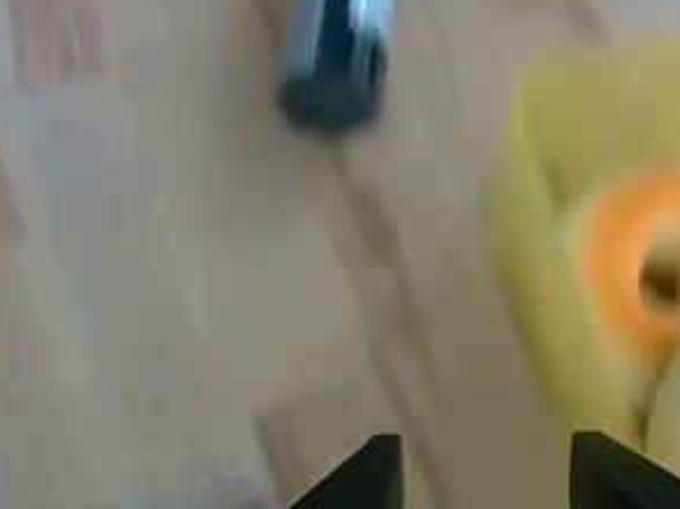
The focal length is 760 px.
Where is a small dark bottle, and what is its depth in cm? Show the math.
Pixel: (320, 52)
Opposite edges: (291, 25), (387, 37)
Span in pixels = √((387 − 291)² + (37 − 25)²) = 97 px
Physical span ≈ 3.1 cm
Depth = focal length × physical span / span in pixels = 760 × 3.1 / 97 = 24.3 cm
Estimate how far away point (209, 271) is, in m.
0.241
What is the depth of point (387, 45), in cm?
24.8
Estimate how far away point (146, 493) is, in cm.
22.2
